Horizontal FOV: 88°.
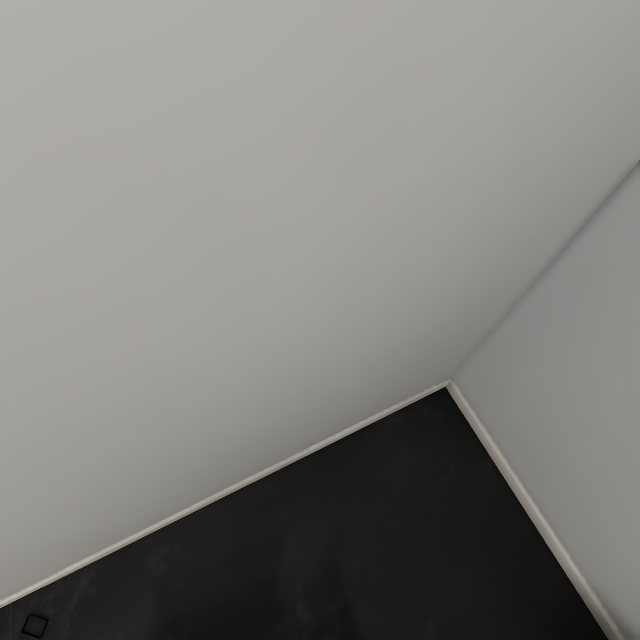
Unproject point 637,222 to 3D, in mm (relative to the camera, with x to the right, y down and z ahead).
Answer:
(439, -135, 453)

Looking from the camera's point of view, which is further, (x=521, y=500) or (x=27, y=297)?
(x=521, y=500)

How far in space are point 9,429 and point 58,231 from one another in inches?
10.50

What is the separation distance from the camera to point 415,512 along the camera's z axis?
126.4cm

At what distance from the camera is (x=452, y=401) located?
55.76 inches

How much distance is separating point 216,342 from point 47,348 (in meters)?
0.141

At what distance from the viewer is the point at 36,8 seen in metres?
0.116

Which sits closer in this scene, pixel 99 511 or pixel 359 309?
pixel 359 309

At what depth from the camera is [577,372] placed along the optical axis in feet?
2.242

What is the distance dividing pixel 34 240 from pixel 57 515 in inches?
28.14

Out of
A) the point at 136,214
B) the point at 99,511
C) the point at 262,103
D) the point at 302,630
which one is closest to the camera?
the point at 262,103

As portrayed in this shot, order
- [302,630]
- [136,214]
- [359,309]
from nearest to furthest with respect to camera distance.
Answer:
[136,214] < [359,309] < [302,630]

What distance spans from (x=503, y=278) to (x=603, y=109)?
31.5 centimetres

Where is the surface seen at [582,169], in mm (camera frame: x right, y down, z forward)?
(303, -173, 377)

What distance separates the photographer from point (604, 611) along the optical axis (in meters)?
1.007

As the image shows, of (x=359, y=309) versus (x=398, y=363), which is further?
(x=398, y=363)

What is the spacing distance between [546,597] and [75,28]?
168.2 centimetres

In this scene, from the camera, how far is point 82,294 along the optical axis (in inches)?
8.93

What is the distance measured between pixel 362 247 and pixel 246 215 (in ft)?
0.429

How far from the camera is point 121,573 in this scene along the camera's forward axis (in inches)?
51.53

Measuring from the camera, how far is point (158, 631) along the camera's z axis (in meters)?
1.214

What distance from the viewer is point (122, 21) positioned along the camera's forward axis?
0.127 metres

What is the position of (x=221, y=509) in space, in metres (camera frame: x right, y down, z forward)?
(-0.409, 0.786, 1.358)
